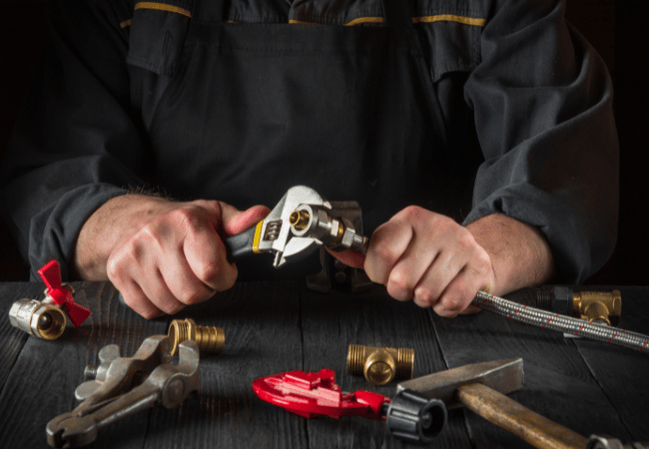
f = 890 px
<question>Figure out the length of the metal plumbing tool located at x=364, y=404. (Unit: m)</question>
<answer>0.14</answer>
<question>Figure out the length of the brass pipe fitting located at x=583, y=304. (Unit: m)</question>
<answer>0.08</answer>
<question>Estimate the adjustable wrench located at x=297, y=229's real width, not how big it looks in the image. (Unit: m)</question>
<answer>0.06</answer>
